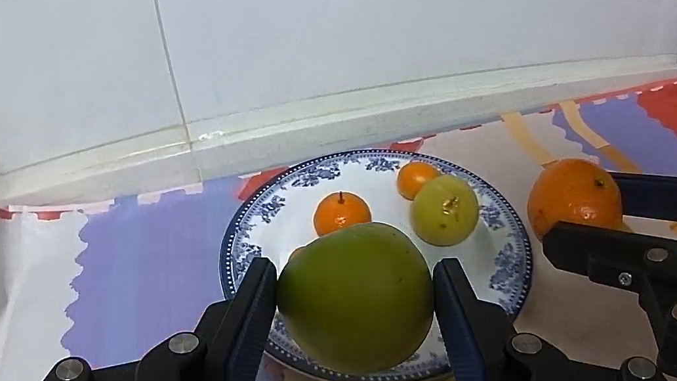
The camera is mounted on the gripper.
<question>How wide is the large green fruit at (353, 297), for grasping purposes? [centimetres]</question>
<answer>4.4 cm</answer>
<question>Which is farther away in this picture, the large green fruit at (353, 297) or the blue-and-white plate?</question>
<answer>The blue-and-white plate</answer>
